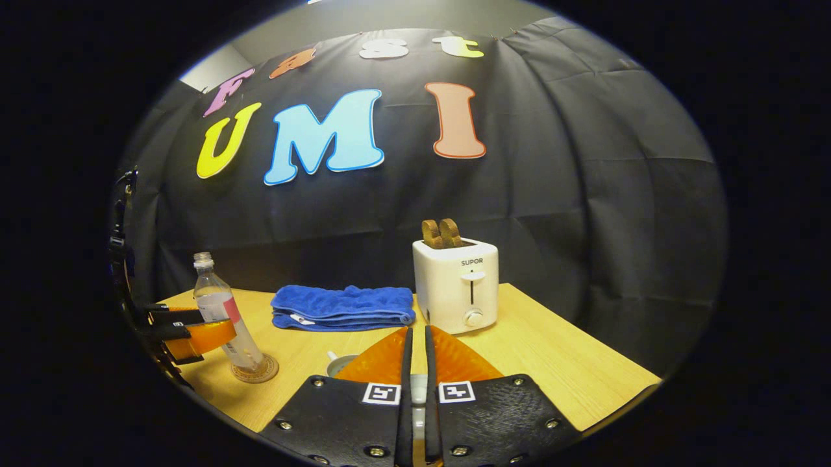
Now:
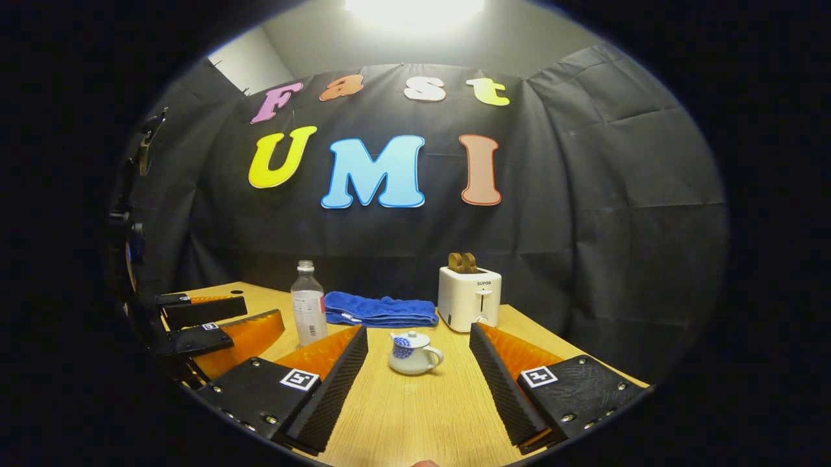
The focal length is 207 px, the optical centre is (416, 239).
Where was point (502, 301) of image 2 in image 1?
[501, 279]
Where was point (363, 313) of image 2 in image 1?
[317, 312]
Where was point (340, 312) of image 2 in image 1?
[289, 313]
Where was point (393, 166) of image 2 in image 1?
[343, 124]
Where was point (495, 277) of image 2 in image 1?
[487, 251]
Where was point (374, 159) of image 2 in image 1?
[321, 121]
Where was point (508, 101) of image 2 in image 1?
[481, 54]
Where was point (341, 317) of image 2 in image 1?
[290, 319]
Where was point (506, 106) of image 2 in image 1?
[479, 58]
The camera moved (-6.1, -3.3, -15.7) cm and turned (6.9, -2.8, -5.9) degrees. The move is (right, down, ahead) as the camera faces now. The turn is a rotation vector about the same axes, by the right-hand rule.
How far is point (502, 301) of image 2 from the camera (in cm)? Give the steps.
Match in image 1: (501, 279)
Lens distortion: too large to triangulate
Depth ≈ 67.9 cm
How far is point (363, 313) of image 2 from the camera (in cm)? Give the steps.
Match in image 1: (317, 312)
Lens distortion: too large to triangulate
Depth ≈ 50.4 cm
